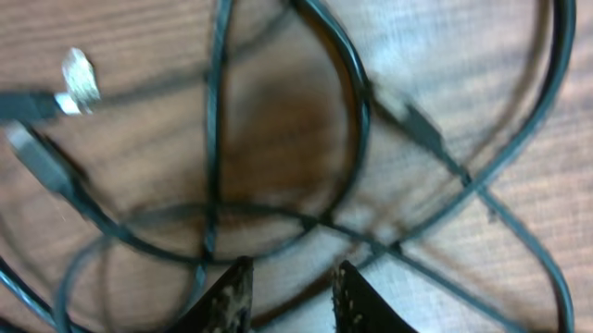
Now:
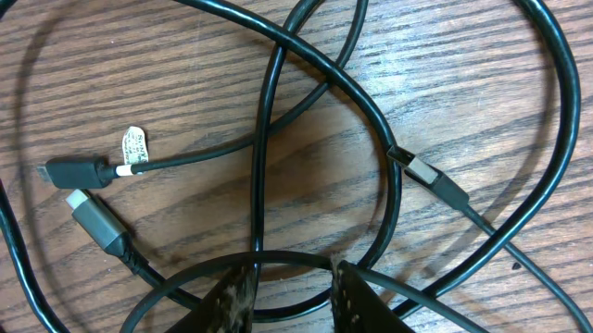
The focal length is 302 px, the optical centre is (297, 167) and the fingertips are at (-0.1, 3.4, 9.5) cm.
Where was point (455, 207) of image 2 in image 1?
[428, 147]
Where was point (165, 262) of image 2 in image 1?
[121, 209]
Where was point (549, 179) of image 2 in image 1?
[533, 119]
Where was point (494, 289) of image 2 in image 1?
[468, 245]
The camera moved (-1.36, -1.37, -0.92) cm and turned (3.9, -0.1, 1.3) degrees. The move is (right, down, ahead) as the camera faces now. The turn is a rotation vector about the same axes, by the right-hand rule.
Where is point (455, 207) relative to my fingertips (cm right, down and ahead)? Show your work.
In image 1: (428, 147)
Lens distortion: small
Corrected for the turn = (428, 147) rotated by (-3.9, 0.1, -1.3) degrees = (428, 165)
Parallax in y = 165 - 207 = -42 px
Pixels from centre = 165 - 167 = -2 px
Depth = (focal length × move down - pixels from centre × move ahead) / parallax = (302 × (-1.37) - (-2) × (-0.92)) / (-42) = (-413.74 - 1.84) / (-42) = -415.58 / (-42) = 9.9 cm
Right of the camera = (x - centre x) × depth / focal length = (455 - 297) × 9.9 / 302 = 5.2 cm
Down from the camera = (y - centre y) × depth / focal length = (207 - 167) × 9.9 / 302 = 1.3 cm
Offset = (right, down, depth) - fingertips = (5.2, 1.3, 9.9) - (-0.1, 3.4, 9.5) = (5.3, -2.1, 0.4) cm
If I closed now, would that point be between the fingertips? no
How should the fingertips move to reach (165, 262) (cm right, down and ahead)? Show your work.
In image 1: (121, 209)
Lens distortion: small
Corrected for the turn = (121, 209) rotated by (-3.9, 0.1, -1.3) degrees = (121, 234)
Parallax in x = 121 - 165 = -44 px
Pixels from centre = 121 - 297 = -176 px
Depth = (focal length × move right - pixels from centre × move ahead) / parallax = (302 × (-1.36) - (-176) × (-0.92)) / (-44) = (-410.72 - 161.92) / (-44) = -572.64 / (-44) = 13.0 cm
Right of the camera = (x - centre x) × depth / focal length = (165 - 297) × 13.0 / 302 = -5.7 cm
Down from the camera = (y - centre y) × depth / focal length = (262 - 167) × 13.0 / 302 = 4.1 cm
Offset = (right, down, depth) - fingertips = (-5.7, 4.1, 13.0) - (-0.1, 3.4, 9.5) = (-5.6, 0.7, 3.5) cm
If I closed now, would that point be between the fingertips? no
